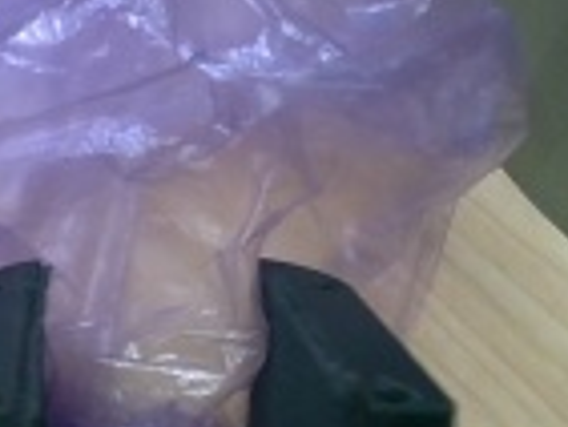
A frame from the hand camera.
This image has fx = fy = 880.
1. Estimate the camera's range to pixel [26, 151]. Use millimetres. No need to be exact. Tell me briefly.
The range from the camera to pixel [26, 151] is 106 millimeters.
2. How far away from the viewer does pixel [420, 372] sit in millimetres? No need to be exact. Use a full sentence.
The estimated depth of pixel [420, 372] from the camera is 76 millimeters.
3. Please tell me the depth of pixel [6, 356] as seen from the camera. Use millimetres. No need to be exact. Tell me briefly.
Pixel [6, 356] appears at a camera distance of 73 millimeters.
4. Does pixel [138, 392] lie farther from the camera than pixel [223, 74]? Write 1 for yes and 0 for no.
0
